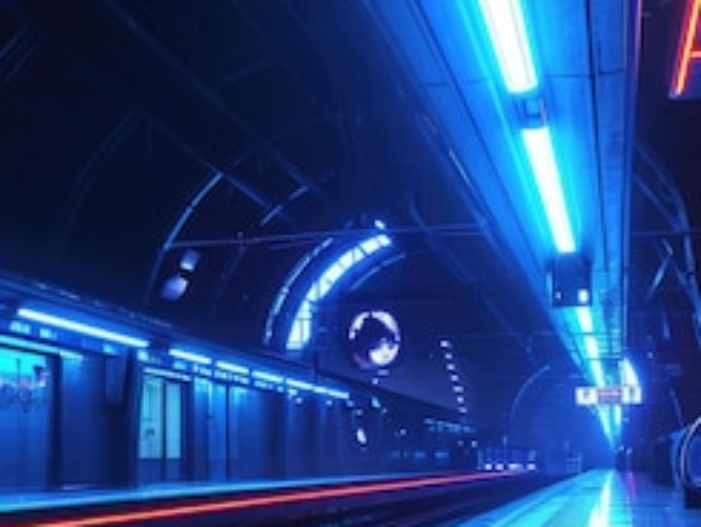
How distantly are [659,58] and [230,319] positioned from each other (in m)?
16.8

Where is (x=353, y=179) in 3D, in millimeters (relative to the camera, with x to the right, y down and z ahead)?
(7, -1458, 19055)

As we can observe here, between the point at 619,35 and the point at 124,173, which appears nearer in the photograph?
the point at 619,35

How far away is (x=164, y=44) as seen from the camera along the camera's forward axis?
1628 centimetres

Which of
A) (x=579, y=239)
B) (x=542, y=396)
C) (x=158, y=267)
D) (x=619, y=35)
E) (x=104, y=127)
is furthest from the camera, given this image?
(x=542, y=396)

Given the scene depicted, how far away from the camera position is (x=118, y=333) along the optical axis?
20.0m

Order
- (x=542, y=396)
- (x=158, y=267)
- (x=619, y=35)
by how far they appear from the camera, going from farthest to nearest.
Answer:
(x=542, y=396)
(x=158, y=267)
(x=619, y=35)

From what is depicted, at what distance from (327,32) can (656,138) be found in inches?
321

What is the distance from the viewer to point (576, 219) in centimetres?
1574

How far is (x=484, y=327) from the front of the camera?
44.2m

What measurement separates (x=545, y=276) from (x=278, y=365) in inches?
476

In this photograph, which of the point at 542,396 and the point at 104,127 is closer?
the point at 104,127

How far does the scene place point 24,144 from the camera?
1887cm

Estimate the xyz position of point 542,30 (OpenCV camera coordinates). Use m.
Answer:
(1.43, -1.78, 8.68)

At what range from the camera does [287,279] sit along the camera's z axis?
113 feet

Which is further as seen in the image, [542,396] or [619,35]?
[542,396]

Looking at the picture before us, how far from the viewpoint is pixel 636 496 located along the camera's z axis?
90.6ft

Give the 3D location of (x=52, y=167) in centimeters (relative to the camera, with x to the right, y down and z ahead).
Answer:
(-563, -183, 1999)

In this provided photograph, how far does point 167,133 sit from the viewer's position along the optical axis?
19.9 metres

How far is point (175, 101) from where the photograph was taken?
1994 centimetres

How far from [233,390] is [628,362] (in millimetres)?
18754

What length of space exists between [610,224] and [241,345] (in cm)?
1247

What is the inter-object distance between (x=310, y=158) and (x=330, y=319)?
11496mm
